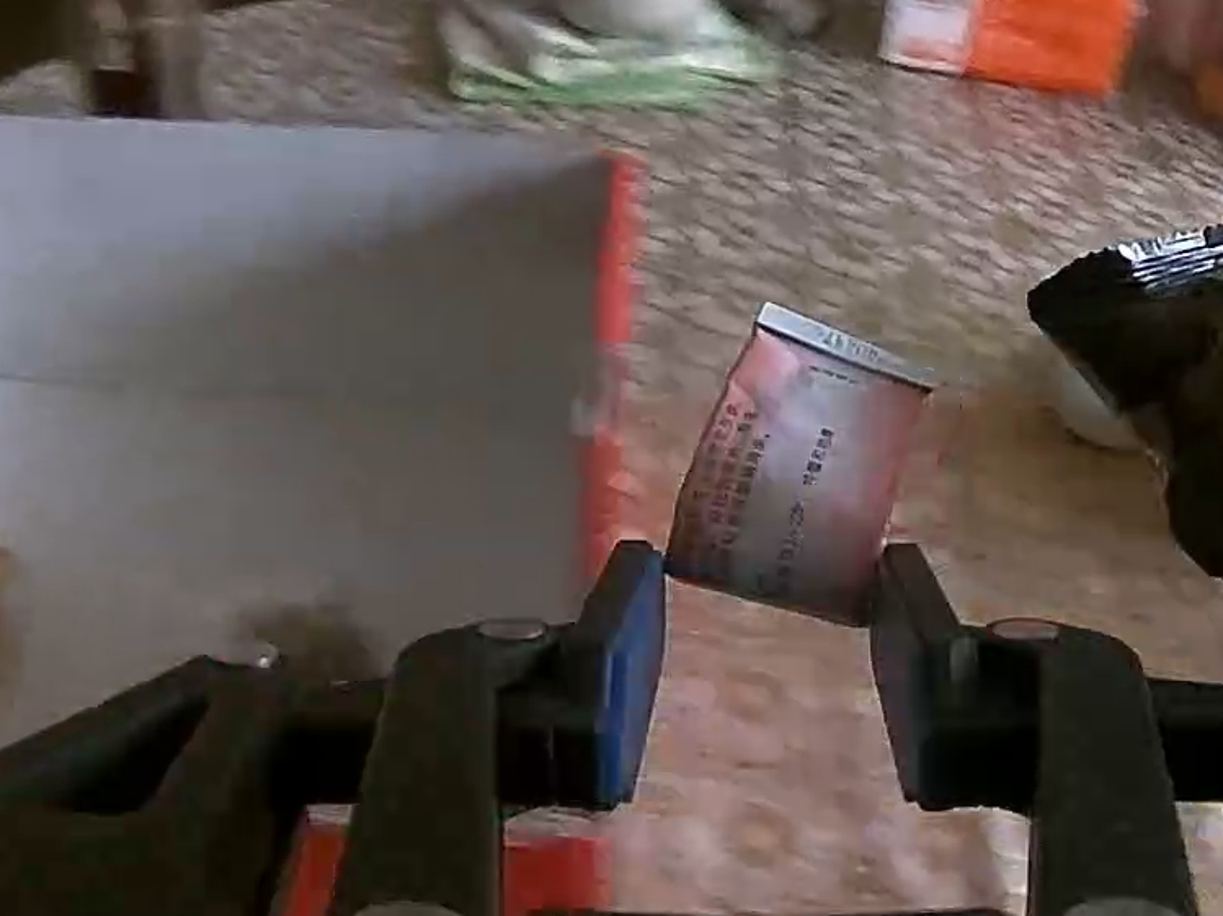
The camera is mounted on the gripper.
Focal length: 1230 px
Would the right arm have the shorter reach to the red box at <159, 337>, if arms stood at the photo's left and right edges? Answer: No.
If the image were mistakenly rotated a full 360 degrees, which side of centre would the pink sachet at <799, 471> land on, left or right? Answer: Right.
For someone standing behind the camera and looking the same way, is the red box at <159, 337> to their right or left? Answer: Left.
